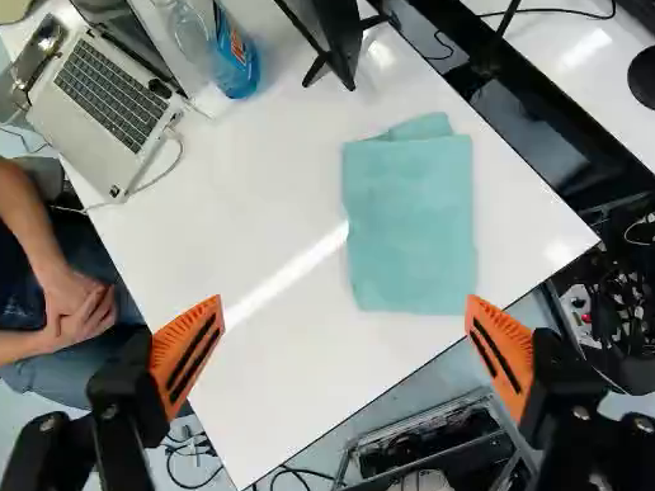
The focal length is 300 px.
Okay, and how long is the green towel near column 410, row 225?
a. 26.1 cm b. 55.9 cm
a

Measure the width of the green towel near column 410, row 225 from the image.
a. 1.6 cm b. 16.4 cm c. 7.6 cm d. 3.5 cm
b

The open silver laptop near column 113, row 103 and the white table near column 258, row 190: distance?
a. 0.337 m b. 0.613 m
a

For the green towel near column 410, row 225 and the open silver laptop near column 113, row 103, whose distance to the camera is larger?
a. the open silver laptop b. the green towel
a

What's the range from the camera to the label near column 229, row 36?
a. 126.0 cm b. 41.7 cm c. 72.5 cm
b

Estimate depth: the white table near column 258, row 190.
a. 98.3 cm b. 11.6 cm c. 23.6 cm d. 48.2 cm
d

